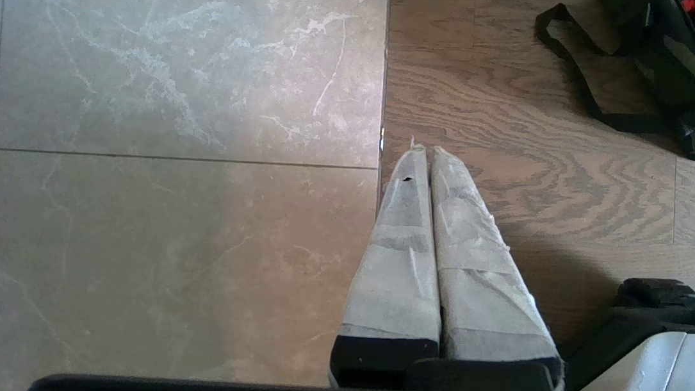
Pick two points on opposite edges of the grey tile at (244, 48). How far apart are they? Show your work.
Actual size: about 59.3 cm
Endpoints: (4, 36), (383, 56)
Size in pixels = sqrt((383 - 4)^2 + (56 - 36)^2) = 380 px
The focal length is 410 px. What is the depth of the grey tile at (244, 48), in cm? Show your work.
Distance from the camera = focal length * actual size / size in pixels = 410 * 59.3 / 380 = 64.0 cm
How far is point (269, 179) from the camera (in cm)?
61.5
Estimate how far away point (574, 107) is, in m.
0.61
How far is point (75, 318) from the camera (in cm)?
62.5
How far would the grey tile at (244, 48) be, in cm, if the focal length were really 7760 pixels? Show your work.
Distance from the camera = focal length * actual size / size in pixels = 7760 * 59.3 / 380 = 1211.0 cm
